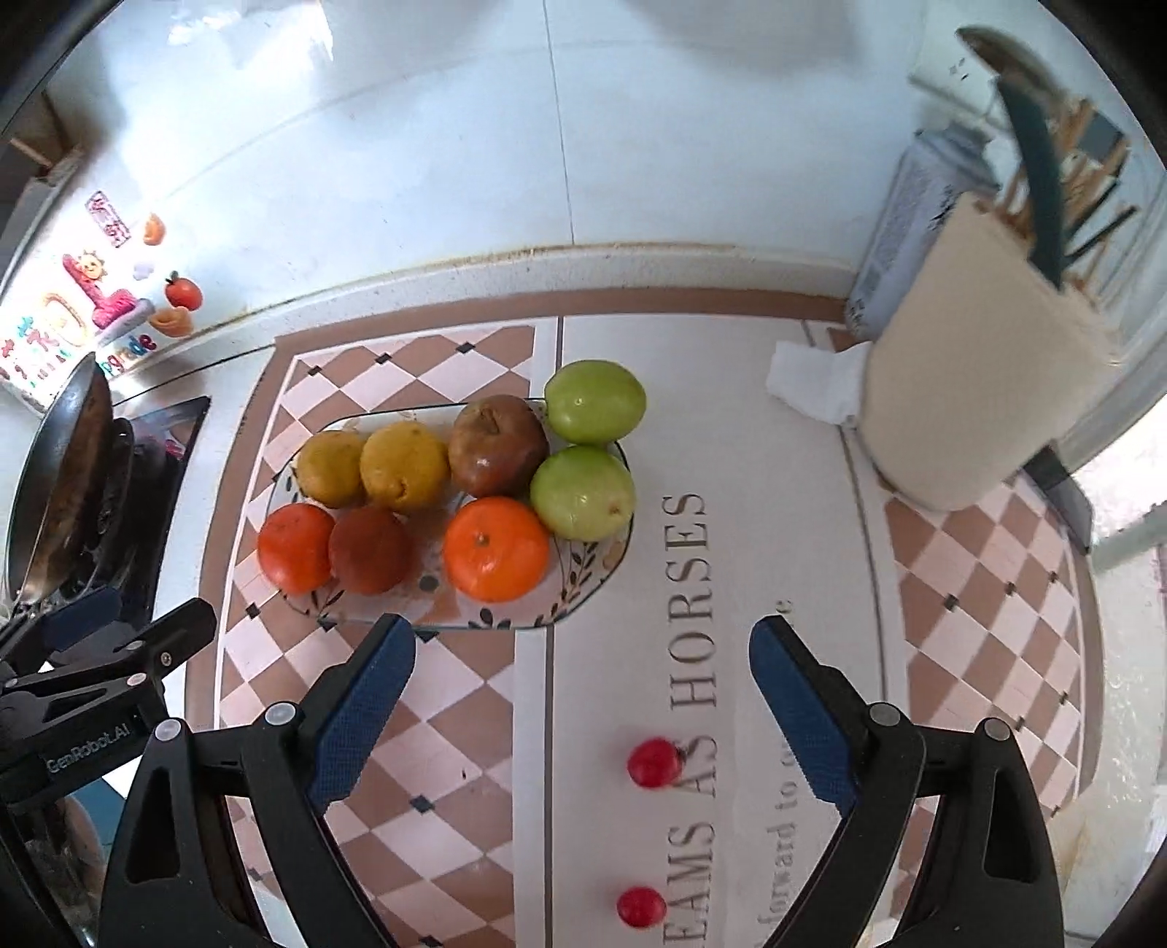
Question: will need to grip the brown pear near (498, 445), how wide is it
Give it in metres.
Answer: 0.062 metres

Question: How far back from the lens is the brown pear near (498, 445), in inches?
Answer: 10.1 inches

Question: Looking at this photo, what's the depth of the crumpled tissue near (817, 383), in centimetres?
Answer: 32.1 centimetres

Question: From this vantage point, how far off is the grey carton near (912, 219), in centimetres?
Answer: 22.0 centimetres

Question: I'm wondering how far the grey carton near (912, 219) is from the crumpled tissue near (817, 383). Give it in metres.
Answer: 0.165 metres

